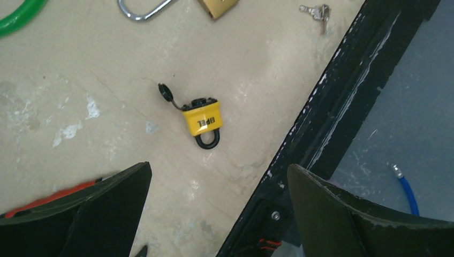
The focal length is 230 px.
[request] Which direction, left or right from the camera's perspective, does the small yellow padlock @ (201, 112) travel if someone pushes it directly toward the green hose fitting @ (17, 19)?
[reply] Left.
[request] If this shot were printed on clear film and looked at from the front, would the small key @ (320, 12) appear on the left or right of the green hose fitting @ (17, 19)?
[reply] Right.
[request] With y growing downward, would a filter keeping objects whose y is greater than the y of the small yellow padlock @ (201, 112) keep the green hose fitting @ (17, 19)?
[reply] No.
[request] To grab the small key @ (320, 12) from the side while staying clear of the small yellow padlock @ (201, 112), approach from its right or left side, camera's view?
[reply] Right.
